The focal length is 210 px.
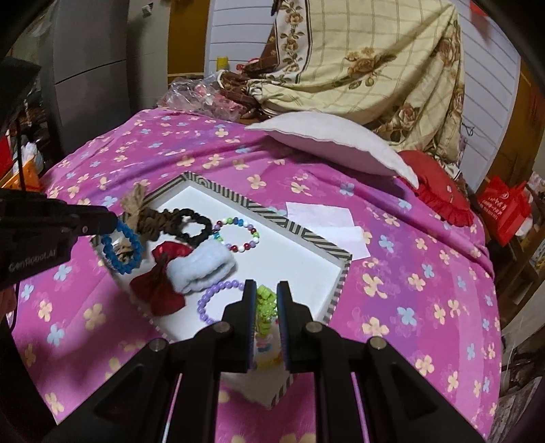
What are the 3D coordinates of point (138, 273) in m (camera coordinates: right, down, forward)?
(-0.178, 0.058, 0.256)

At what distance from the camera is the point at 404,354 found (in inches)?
8.33

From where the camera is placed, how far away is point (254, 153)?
477mm

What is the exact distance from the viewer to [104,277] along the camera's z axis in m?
0.243

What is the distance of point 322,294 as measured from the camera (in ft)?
0.888

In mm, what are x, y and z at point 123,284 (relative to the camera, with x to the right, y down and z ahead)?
(-197, 72, 240)

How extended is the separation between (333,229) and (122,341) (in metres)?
0.364

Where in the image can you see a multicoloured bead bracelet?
(238, 234)

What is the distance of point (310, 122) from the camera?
1.437 ft

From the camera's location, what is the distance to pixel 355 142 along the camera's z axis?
1.316ft

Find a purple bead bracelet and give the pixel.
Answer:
[211,300]

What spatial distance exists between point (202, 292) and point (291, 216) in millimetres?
204

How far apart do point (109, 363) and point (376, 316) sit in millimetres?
369

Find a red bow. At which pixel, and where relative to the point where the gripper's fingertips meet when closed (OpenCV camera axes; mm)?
[159,283], offset (-133, 27, 109)

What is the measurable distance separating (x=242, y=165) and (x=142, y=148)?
327 millimetres

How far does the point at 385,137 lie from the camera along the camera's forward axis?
28.46 inches

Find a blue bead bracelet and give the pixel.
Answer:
[123,252]

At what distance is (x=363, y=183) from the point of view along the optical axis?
0.460 meters

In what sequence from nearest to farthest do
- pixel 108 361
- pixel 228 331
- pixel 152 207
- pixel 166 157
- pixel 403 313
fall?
pixel 228 331 < pixel 108 361 < pixel 403 313 < pixel 152 207 < pixel 166 157

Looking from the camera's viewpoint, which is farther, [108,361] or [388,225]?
[388,225]

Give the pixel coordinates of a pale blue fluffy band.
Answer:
(201, 266)
